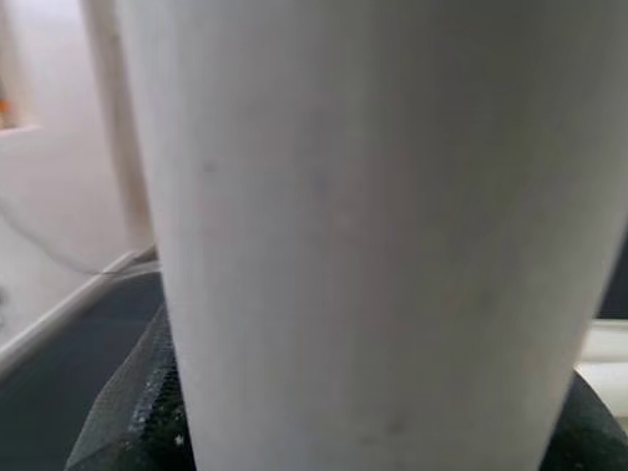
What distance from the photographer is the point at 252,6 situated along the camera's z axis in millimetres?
40

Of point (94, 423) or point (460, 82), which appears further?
point (94, 423)

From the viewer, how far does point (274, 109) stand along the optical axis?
43 mm

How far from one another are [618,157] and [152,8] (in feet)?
0.144

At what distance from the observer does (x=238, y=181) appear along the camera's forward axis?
46 millimetres

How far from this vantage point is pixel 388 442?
0.188ft

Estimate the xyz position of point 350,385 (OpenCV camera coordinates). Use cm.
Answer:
(0.4, 1.6, 5.4)

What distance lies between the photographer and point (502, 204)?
0.149ft

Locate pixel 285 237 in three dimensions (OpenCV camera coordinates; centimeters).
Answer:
(-0.3, 0.0, 4.8)

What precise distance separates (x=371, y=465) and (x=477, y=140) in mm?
39

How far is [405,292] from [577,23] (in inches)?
1.05

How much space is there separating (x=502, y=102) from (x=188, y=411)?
1.92 inches

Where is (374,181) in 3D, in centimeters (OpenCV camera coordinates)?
(0.5, -0.5, 4.5)

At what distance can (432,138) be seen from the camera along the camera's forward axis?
4.3 cm

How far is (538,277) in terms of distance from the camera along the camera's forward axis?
4.9 cm

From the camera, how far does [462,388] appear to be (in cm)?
5.4

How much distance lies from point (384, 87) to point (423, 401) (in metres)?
0.033

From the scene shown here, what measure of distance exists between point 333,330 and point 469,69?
0.090 feet

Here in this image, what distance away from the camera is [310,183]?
45 millimetres
